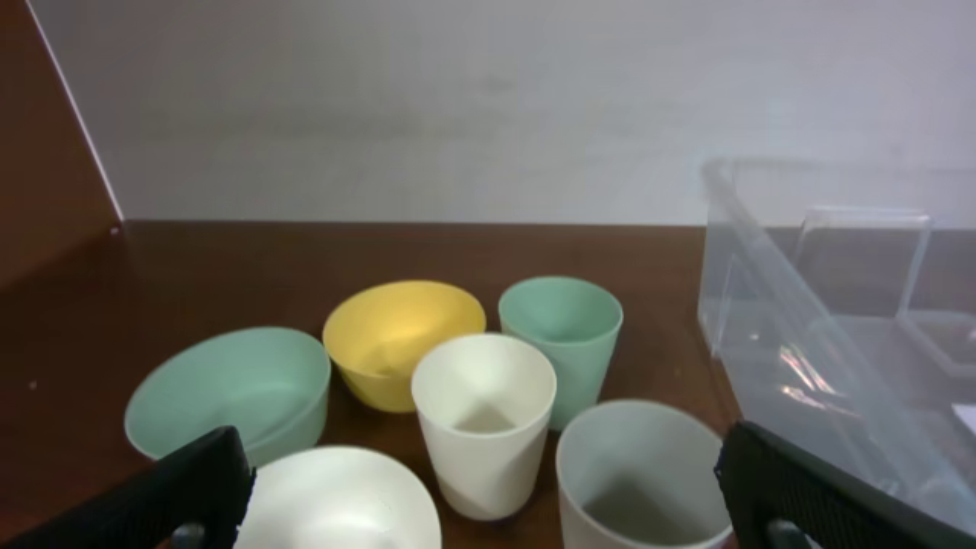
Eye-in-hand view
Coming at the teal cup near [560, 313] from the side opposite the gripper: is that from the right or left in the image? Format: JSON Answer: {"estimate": "right"}
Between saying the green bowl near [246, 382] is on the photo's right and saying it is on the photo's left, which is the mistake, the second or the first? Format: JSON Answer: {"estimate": "the first"}
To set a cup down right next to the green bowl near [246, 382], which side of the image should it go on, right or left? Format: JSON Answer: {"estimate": "left"}
